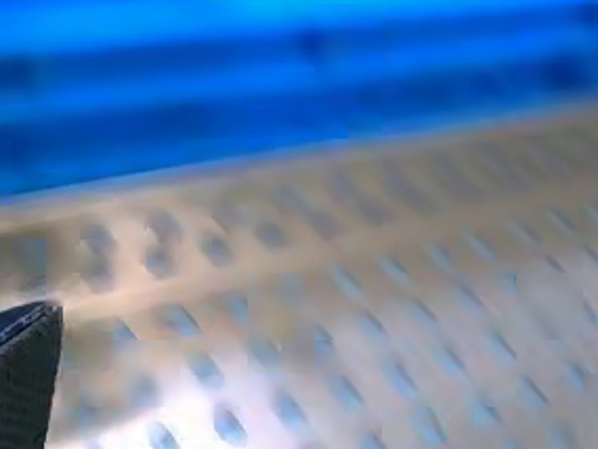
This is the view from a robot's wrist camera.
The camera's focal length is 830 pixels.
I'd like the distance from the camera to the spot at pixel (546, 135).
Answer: 8.7 inches.
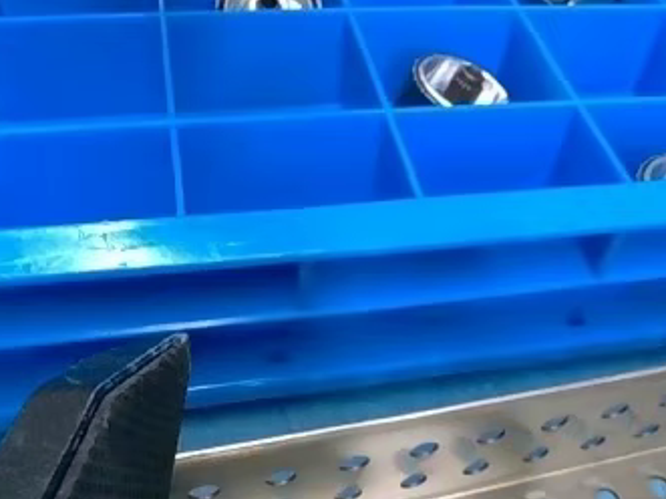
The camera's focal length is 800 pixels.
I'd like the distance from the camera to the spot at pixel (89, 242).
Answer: 5.6 inches.
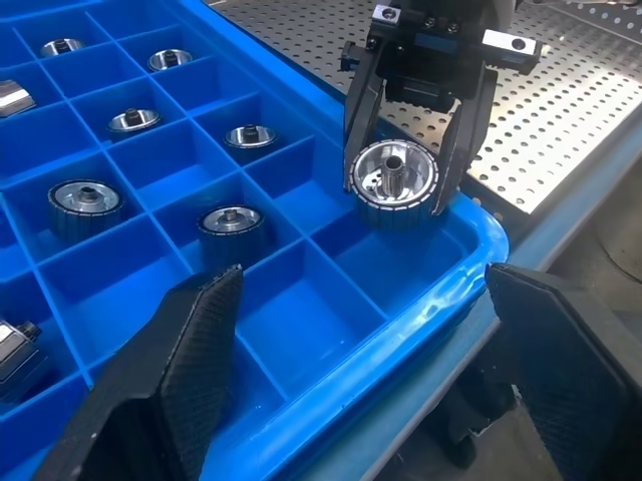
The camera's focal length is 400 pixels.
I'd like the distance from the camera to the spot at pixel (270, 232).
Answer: 8.3 inches.
